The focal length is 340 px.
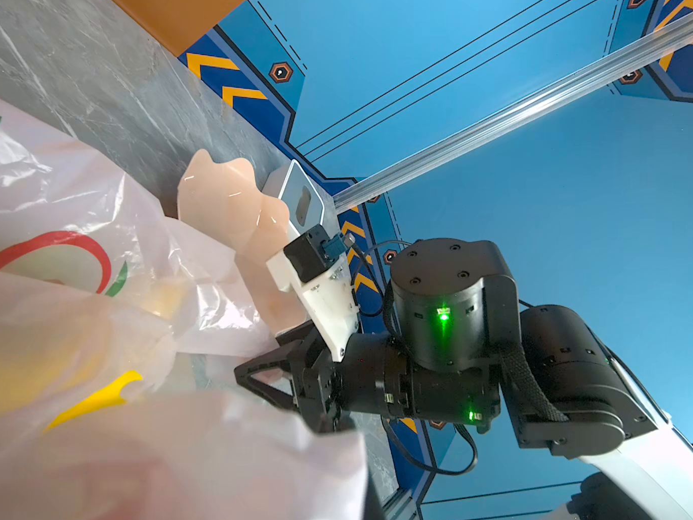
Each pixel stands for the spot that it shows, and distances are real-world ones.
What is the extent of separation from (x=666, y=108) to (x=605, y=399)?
846mm

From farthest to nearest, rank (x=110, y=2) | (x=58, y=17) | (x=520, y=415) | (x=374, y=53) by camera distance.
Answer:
(x=374, y=53) → (x=110, y=2) → (x=58, y=17) → (x=520, y=415)

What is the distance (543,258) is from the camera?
0.791 metres

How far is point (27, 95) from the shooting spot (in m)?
0.306

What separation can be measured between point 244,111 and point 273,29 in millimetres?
180

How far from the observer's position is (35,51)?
325mm

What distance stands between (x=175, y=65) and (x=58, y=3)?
172 mm

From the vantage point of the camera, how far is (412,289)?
20.7 cm

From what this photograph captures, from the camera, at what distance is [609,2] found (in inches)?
25.86

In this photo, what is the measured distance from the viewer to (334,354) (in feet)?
0.880

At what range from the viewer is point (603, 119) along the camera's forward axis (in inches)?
31.24

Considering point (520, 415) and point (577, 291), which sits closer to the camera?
point (520, 415)

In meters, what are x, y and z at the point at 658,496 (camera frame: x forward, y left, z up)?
(0.266, -0.233, -0.164)

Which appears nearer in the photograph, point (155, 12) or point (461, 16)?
point (155, 12)

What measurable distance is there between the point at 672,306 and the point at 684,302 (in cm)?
1.9

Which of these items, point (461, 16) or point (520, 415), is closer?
point (520, 415)

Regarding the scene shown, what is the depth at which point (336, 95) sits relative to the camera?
72.3cm

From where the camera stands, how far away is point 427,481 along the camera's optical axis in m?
0.782

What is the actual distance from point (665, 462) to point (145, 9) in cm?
76.1

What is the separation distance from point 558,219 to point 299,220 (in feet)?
1.995

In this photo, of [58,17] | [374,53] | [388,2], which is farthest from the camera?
[374,53]

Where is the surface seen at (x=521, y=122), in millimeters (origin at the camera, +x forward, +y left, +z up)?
(873, -453, 334)

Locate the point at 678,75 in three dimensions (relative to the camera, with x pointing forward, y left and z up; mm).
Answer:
(738, -723, 377)
